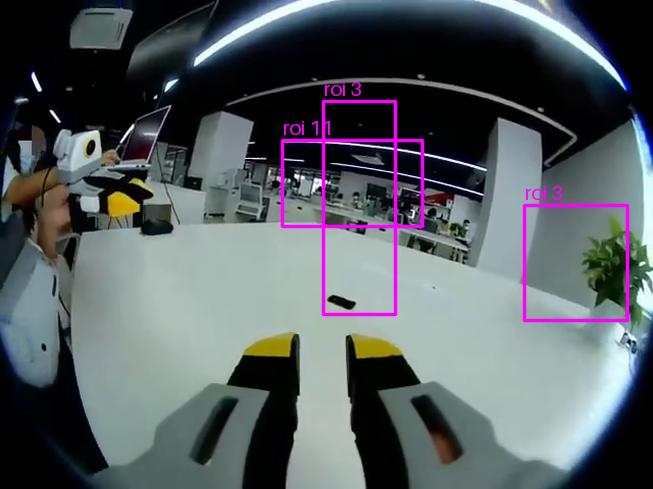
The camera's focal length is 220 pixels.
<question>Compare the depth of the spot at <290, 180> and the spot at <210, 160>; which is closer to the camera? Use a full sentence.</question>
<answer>Of the two, the spot at <290, 180> and the spot at <210, 160>, the one nearest the camera is the spot at <210, 160>.</answer>
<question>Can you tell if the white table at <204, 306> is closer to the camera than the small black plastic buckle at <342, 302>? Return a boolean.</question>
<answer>True</answer>
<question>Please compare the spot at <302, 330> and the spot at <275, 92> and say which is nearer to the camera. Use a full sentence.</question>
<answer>Comparing the spot at <302, 330> and the spot at <275, 92>, the smaller distance from the camera belongs to the spot at <302, 330>.</answer>
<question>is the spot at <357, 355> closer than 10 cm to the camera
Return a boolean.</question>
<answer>True</answer>
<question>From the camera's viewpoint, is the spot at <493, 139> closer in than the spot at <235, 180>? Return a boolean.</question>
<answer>True</answer>
